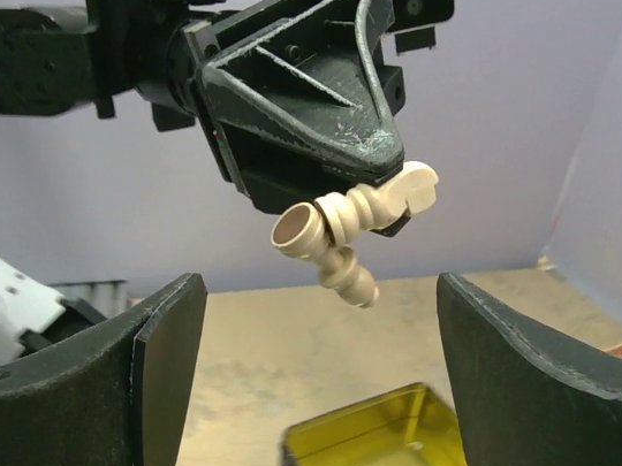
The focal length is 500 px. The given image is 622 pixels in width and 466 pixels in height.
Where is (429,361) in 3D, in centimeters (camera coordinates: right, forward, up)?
(15.0, 63.0, -16.3)

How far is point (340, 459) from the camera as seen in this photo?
0.481 meters

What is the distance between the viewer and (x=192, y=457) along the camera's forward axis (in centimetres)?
47.5

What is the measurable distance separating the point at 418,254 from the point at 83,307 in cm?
56.2

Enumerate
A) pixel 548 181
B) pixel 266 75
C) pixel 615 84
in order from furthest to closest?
pixel 548 181 → pixel 615 84 → pixel 266 75

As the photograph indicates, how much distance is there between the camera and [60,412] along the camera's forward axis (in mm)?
70

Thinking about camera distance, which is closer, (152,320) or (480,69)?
(152,320)

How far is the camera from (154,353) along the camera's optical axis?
0.344ft

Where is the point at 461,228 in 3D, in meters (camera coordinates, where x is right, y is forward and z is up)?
(0.255, 0.841, 0.008)

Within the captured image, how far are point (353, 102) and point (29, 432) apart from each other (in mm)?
139

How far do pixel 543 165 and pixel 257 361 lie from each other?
1.897 feet

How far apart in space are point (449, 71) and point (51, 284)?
2.063ft

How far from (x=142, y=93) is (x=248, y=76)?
124mm

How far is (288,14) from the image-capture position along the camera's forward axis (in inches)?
8.46

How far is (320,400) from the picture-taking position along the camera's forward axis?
1.817 ft

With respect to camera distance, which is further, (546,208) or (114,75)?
(546,208)

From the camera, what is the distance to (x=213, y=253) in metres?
0.730

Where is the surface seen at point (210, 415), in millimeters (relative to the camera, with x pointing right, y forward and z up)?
(-104, 521, -190)

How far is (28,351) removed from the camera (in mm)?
369

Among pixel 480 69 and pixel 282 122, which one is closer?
pixel 282 122

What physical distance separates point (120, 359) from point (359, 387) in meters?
0.522

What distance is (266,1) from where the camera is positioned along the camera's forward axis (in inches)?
8.34

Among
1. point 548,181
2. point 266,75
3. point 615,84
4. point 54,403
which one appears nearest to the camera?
point 54,403
